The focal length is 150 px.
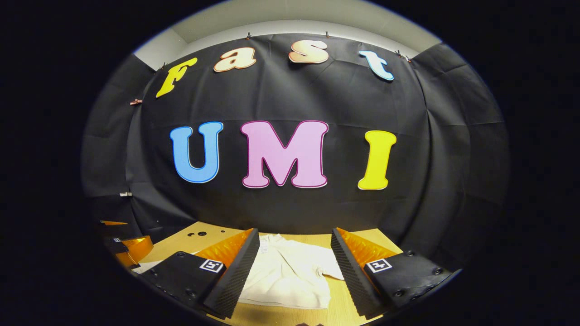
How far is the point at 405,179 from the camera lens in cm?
61.9

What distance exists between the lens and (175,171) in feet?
1.97

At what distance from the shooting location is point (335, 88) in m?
0.57

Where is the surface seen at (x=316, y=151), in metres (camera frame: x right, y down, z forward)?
(0.106, -0.076, 0.602)

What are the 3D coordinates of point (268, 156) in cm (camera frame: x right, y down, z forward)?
(-9.5, -5.2, 60.5)

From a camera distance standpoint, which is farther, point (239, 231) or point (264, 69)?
point (239, 231)

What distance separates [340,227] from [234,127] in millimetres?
795

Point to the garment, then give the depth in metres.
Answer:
(290, 271), 0.401 metres

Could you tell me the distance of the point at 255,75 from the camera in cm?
56.1

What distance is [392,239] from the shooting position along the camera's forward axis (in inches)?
25.39

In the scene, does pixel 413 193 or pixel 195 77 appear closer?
pixel 195 77

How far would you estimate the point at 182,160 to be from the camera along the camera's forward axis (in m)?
0.59

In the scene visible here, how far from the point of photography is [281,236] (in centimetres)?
69.6

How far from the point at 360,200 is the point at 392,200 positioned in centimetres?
21.7

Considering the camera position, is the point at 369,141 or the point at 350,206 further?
the point at 350,206

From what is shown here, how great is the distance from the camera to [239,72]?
0.56 metres

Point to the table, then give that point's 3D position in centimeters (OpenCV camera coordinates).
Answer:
(181, 240), at (-57.0, 43.2, 50.8)

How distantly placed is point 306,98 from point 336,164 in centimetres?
36.0

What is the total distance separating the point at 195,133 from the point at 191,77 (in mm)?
419
